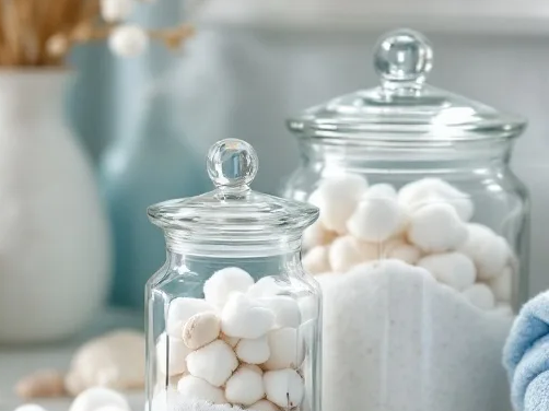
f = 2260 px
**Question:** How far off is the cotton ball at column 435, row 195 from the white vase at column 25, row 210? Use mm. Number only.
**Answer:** 318

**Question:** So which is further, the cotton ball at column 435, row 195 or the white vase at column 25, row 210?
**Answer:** white vase

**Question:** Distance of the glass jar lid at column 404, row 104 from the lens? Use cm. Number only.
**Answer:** 108.8

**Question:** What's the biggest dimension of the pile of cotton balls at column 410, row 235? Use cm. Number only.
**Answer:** 10.0

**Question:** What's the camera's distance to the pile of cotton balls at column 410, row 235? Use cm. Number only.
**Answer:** 106.2

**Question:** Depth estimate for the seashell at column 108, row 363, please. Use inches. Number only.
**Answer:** 47.4

